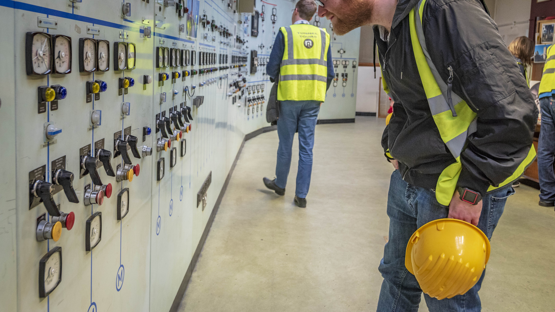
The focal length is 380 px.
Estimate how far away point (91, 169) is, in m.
1.086
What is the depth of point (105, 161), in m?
1.168
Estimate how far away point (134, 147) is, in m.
1.393
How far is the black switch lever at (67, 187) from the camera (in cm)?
94.0
